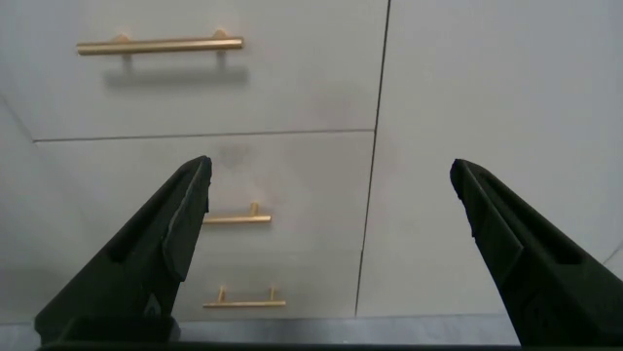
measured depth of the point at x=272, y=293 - 584 millimetres.
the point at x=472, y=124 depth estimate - 365 millimetres.
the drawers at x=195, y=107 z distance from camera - 336 millimetres.
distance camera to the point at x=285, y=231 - 475 millimetres.
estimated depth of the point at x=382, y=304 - 642 millimetres.
